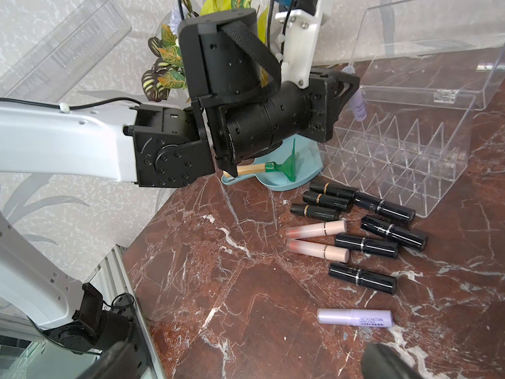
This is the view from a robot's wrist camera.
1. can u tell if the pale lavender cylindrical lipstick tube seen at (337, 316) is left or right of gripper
right
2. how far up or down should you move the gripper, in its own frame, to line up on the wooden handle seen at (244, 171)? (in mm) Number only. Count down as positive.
56
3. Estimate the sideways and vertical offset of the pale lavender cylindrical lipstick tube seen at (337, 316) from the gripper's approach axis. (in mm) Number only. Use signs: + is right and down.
[107, 145]
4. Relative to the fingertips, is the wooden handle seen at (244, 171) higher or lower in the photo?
higher
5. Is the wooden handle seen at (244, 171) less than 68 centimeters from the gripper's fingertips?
yes
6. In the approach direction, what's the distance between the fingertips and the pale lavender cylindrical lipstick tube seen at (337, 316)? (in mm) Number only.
148
